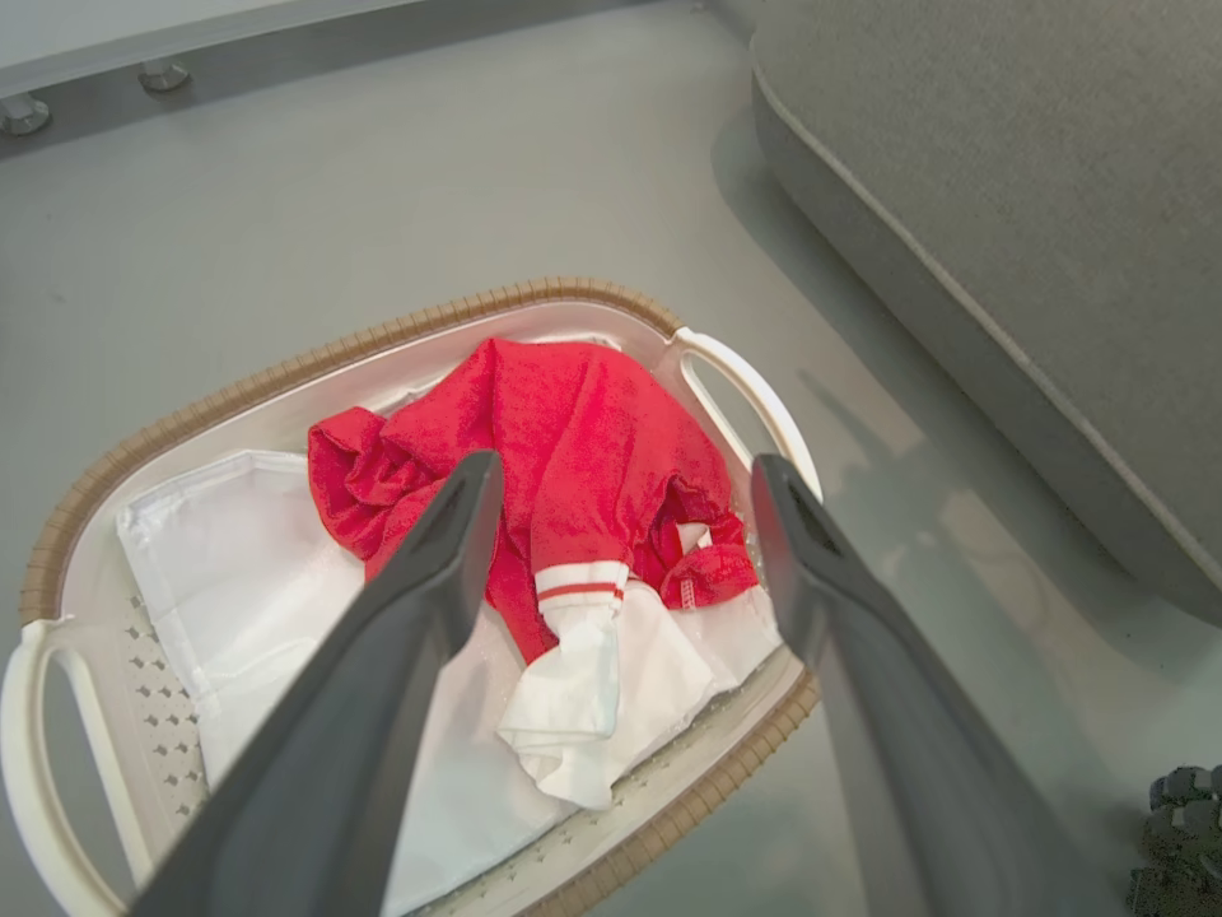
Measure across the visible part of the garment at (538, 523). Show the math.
True size ~ 15.8 cm
Opposite edges: (460, 364), (613, 674)
Apparent size = sqrt((613 - 460)**2 + (674 - 364)**2) = 346 px
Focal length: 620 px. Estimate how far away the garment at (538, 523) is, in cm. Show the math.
Distance from the camera = focal length * true size / apparent size = 620 * 15.8 / 346 = 28.3 cm
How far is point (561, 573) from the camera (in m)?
0.251
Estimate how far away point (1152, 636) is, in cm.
44.6
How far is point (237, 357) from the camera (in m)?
0.421
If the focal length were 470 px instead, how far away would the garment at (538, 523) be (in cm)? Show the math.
Distance from the camera = focal length * true size / apparent size = 470 * 15.8 / 346 = 21.5 cm
